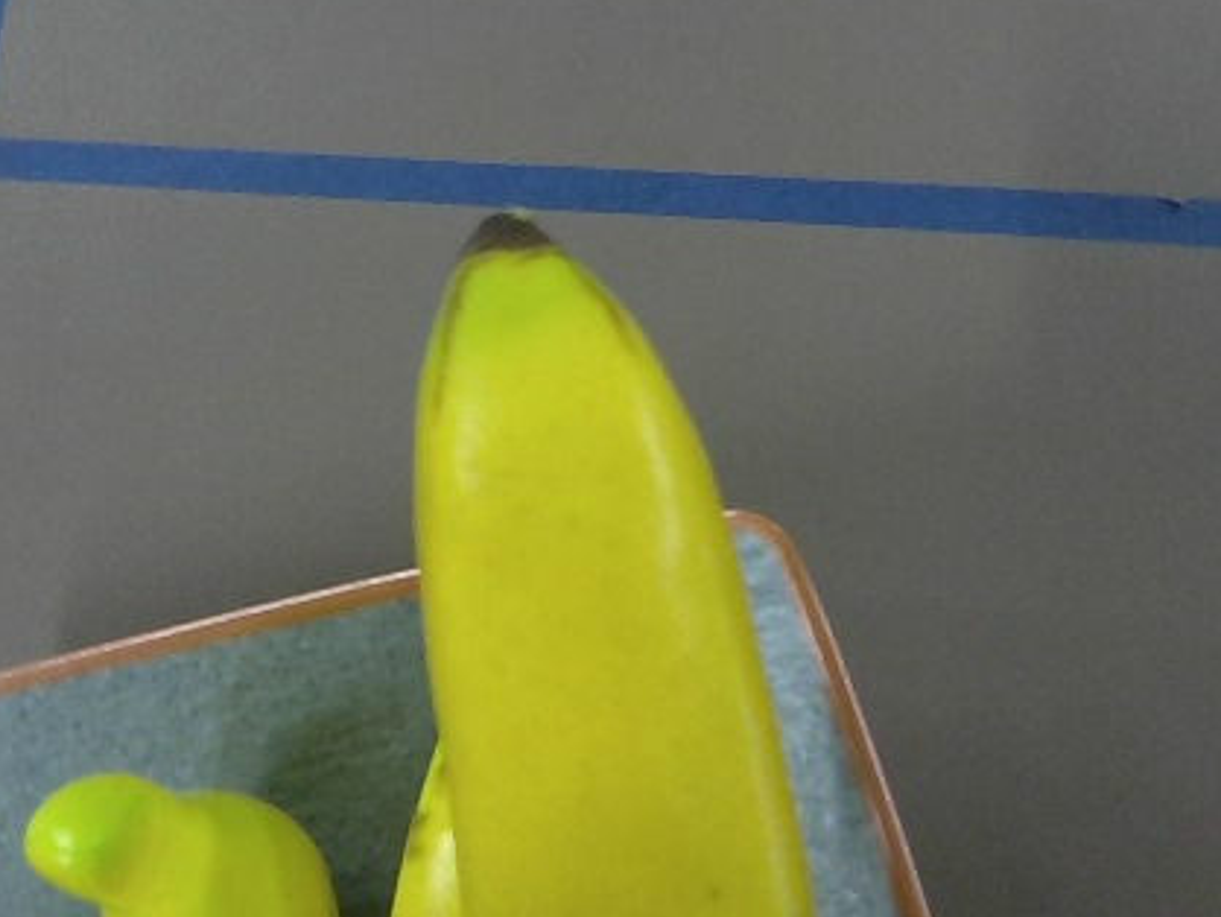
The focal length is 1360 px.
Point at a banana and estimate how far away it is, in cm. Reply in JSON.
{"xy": [623, 810], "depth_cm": 12.7}
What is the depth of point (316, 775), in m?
0.228
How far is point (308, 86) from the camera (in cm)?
31.1
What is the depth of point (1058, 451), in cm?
27.2
